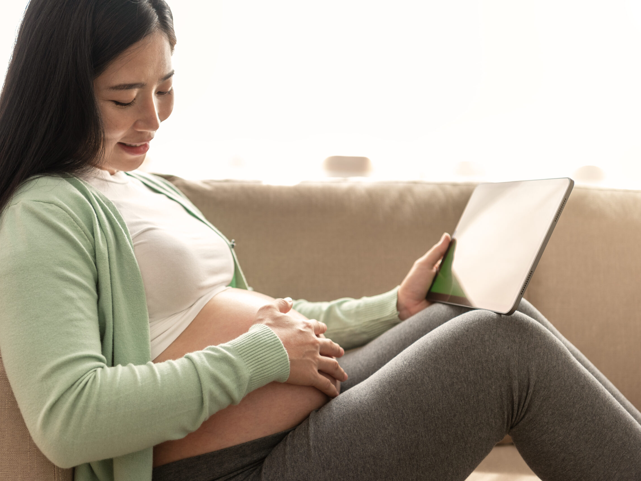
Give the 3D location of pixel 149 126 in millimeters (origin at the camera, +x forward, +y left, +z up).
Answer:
(779, 277, 185)

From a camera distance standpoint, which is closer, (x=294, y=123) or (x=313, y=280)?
(x=313, y=280)

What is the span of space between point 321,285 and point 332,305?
0.16m

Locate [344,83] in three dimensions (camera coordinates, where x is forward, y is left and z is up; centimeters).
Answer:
(153, -7, 49)

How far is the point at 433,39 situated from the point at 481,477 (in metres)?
1.24

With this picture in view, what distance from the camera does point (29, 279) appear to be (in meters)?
0.56

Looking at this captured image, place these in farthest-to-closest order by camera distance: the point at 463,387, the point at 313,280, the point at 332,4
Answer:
the point at 332,4 > the point at 313,280 > the point at 463,387

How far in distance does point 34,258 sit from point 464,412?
22.4 inches

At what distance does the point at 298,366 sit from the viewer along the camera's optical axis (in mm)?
705

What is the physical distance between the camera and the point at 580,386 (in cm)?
66

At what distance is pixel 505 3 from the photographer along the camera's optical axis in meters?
1.54

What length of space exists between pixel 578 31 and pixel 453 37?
40 centimetres

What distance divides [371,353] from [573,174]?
1105mm

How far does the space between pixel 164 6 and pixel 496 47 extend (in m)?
1.15

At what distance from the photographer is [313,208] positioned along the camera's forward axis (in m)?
1.29

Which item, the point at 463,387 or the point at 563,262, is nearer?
the point at 463,387

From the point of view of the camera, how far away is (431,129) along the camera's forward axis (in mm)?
1585

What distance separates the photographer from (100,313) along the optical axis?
0.65 meters

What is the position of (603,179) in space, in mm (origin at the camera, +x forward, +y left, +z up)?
(1649, -945, 205)

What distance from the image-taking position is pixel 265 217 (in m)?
1.27

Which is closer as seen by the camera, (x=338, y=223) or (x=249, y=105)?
(x=338, y=223)

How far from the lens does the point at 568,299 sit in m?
1.28

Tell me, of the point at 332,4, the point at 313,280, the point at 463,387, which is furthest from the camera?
the point at 332,4
